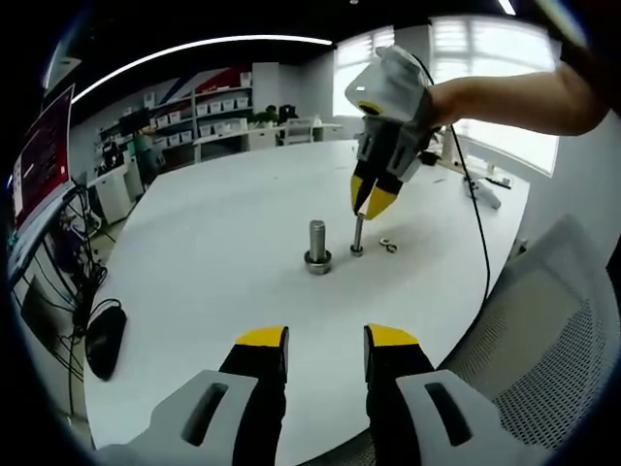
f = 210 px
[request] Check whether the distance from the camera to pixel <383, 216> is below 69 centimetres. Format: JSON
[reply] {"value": true}
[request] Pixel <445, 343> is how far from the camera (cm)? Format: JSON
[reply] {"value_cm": 17.0}
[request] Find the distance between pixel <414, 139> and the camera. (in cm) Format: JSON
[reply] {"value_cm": 19.2}
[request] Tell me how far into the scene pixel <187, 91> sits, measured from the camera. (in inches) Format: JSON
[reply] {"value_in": 129.8}
